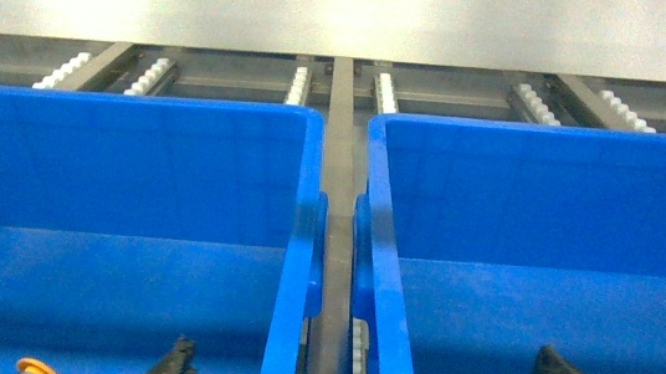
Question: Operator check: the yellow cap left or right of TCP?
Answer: Left.

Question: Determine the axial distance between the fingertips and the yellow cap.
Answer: 20cm.

